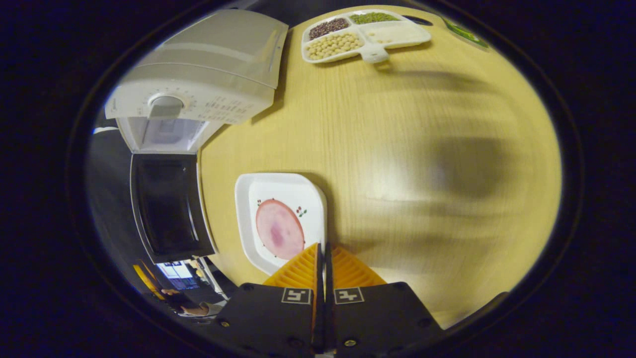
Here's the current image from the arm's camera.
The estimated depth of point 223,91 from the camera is 10.4 cm.
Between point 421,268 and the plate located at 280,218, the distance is 16.0 cm.
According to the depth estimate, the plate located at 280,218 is 17.7 cm from the camera.
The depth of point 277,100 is 17.6 cm.
